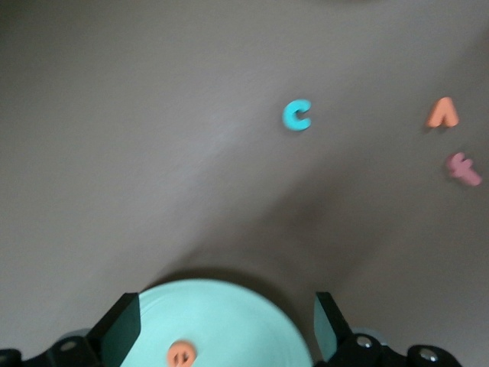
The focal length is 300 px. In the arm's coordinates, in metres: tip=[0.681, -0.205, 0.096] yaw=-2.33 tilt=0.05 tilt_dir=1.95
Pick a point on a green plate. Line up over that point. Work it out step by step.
Green plate: at (228, 313)
Spot straight below the gripper: (237, 241)
Error right in the picture ≈ -0.009 m
Error up in the picture ≈ -0.063 m
Picture right, in the arm's axes = (cos(yaw), sin(yaw)) = (cos(-2.33), sin(-2.33)) = (-0.688, -0.725)
Picture up, in the arm's axes = (-sin(yaw), cos(yaw)) = (0.725, -0.688)
Move = error right × picture right + error up × picture up = -0.009 × (-0.688, -0.725) + (-0.063) × (0.725, -0.688) = (-0.039, 0.050) m
Goal = tip + move = (0.681, -0.205) + (-0.039, 0.050) = (0.642, -0.155) m
Length of the move = √((-0.039)² + 0.050²) = 0.063 m
Lined up to begin with (within 0.02 m)? 0.063 ≥ 0.02, so no
